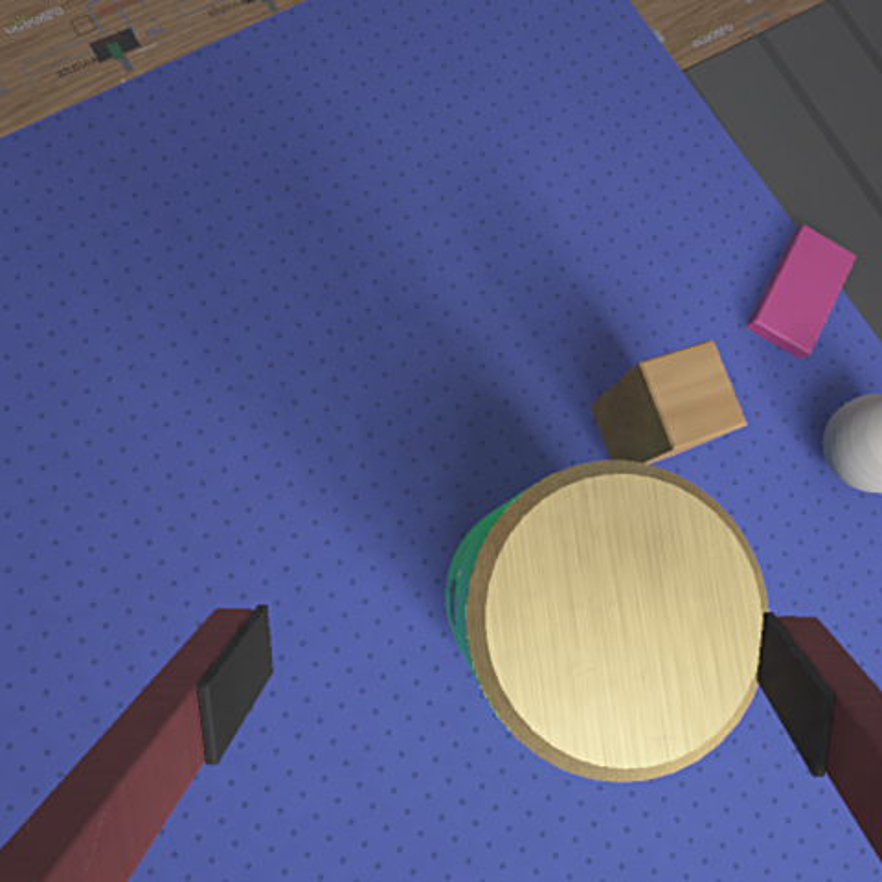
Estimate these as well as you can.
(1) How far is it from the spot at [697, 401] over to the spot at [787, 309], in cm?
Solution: approx. 10.3 cm
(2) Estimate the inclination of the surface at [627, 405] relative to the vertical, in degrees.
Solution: approx. 0°
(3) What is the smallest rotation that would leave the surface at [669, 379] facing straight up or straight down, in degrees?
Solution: approx. 0°
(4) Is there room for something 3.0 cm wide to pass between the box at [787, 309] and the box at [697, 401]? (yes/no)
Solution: yes
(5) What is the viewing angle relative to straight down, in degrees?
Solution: approx. 11°
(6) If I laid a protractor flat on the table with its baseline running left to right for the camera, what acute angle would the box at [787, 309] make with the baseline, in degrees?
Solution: approx. 60°
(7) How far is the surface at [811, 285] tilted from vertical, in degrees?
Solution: approx. 90°
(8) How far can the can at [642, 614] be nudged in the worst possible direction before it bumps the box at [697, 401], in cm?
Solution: approx. 2.0 cm
